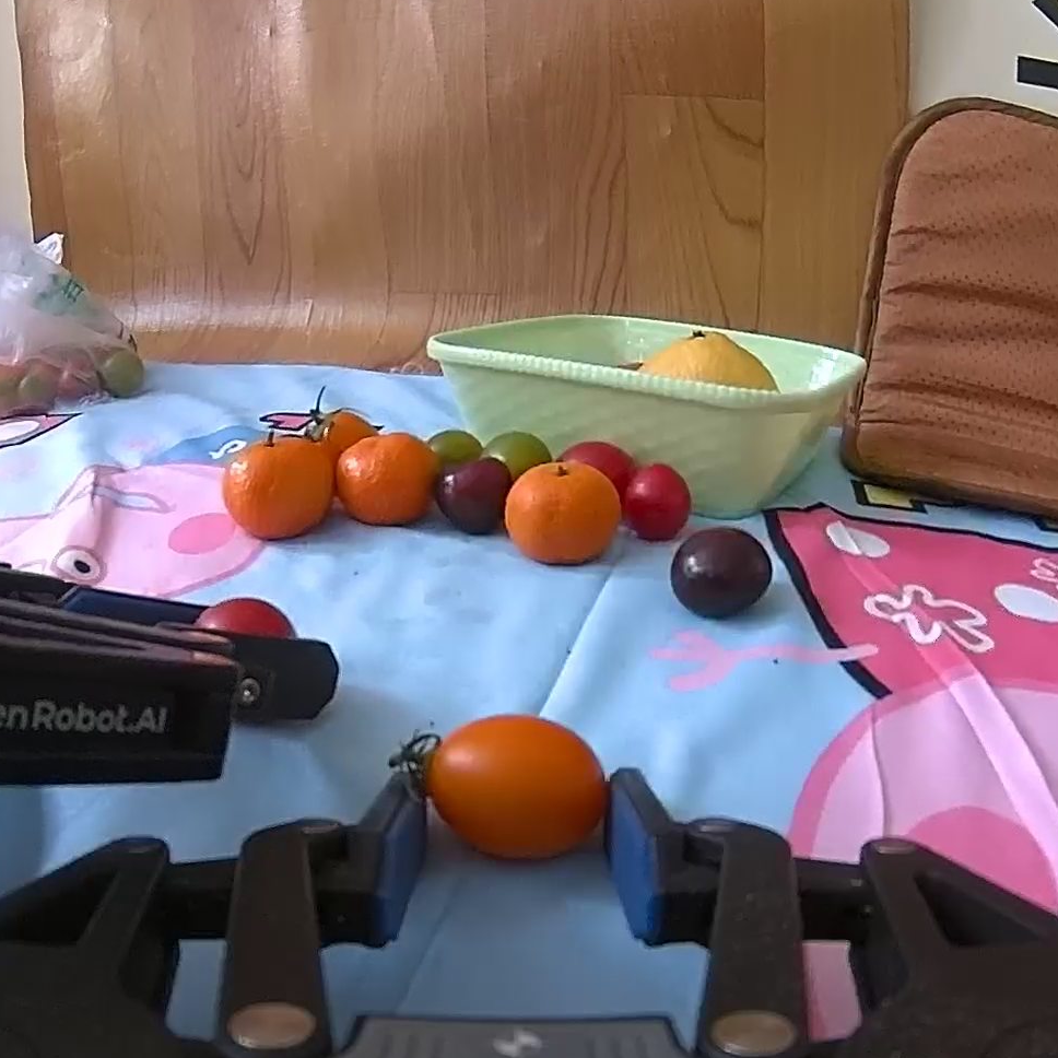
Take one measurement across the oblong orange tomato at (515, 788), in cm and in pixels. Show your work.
True size: about 2.6 cm
Endpoints: (515, 715), (515, 860)
Size in the image = 860 - 715 = 145 px
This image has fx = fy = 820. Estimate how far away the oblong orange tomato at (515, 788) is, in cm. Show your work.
Distance from the camera = focal length * true size / size in the image = 820 * 2.6 / 145 = 14.7 cm
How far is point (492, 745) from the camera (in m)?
0.138
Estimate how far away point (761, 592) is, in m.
0.238
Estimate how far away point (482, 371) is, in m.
0.329
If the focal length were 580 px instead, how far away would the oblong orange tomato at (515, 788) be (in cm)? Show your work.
Distance from the camera = focal length * true size / size in the image = 580 * 2.6 / 145 = 10.4 cm
